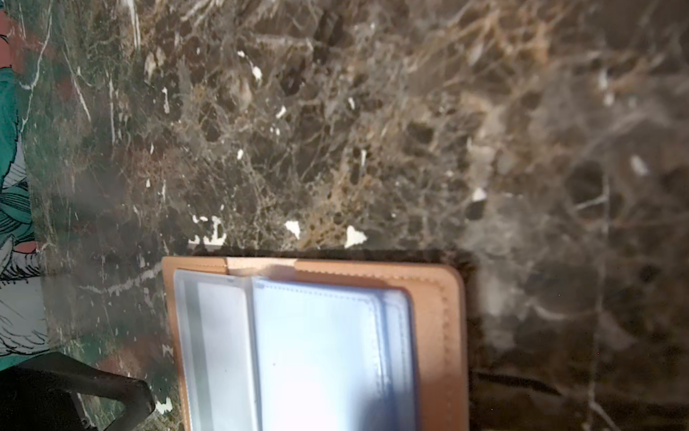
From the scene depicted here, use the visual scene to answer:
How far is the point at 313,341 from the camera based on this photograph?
105 millimetres

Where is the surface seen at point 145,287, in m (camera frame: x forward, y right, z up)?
(0.227, -0.131, -0.045)

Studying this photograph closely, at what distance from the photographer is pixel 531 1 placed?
2.85 inches

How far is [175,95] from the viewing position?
7.08 inches

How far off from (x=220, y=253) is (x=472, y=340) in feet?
0.39

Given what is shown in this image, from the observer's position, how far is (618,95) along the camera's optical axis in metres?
0.06

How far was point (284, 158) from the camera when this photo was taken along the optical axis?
0.410 ft

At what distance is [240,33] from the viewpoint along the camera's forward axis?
0.14 m

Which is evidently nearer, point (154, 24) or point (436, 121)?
point (436, 121)

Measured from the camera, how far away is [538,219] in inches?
2.79

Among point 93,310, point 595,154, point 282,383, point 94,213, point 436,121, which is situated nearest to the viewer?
point 595,154

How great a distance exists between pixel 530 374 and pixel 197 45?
17.1 cm

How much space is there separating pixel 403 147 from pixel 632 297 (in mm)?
57

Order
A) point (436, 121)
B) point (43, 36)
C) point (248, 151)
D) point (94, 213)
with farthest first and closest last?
point (43, 36) → point (94, 213) → point (248, 151) → point (436, 121)

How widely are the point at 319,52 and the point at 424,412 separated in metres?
0.10

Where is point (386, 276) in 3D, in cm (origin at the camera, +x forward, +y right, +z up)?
(9.2, 1.1, -1.6)

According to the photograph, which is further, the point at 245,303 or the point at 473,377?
the point at 245,303

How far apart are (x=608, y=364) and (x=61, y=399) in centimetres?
23.9

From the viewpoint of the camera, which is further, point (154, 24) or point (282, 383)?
point (154, 24)

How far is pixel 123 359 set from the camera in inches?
10.77

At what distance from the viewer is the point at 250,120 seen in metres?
0.14

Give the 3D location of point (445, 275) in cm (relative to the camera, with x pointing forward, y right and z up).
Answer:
(8.1, 2.4, -1.4)

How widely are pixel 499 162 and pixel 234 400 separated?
13.2cm
